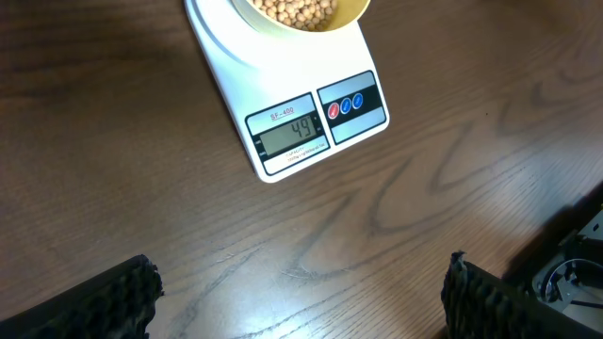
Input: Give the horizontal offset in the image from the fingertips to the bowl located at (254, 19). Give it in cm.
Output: left by 3.5
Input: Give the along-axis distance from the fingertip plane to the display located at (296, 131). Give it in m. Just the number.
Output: 0.191
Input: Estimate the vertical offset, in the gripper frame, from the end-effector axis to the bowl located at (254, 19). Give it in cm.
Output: up by 7.3
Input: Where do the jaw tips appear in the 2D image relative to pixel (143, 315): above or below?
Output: Above
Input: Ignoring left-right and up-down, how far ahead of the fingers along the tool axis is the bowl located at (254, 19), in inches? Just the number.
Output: 6.8
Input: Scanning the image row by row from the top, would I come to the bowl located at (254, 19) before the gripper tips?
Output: Yes
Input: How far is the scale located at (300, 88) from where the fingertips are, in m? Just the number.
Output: 0.208
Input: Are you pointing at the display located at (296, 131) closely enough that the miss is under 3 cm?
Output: Yes
